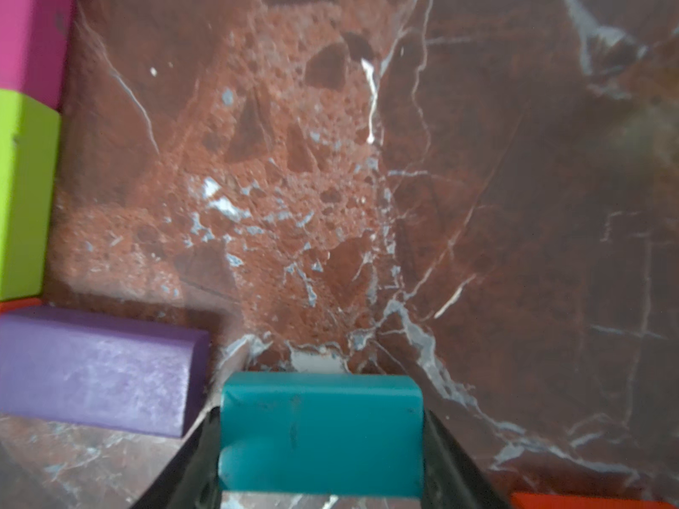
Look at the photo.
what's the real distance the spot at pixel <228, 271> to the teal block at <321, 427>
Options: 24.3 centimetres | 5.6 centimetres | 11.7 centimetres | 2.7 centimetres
5.6 centimetres
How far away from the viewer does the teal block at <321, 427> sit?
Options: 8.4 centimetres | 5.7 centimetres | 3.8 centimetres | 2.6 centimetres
8.4 centimetres
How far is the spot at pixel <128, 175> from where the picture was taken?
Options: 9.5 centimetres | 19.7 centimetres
9.5 centimetres
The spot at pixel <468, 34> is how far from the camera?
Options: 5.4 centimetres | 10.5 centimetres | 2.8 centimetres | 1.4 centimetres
10.5 centimetres
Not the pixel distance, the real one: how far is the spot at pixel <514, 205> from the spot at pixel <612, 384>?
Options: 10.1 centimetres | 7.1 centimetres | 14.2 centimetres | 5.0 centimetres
7.1 centimetres
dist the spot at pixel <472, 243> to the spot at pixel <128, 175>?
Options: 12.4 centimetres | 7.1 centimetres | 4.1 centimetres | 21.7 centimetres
12.4 centimetres
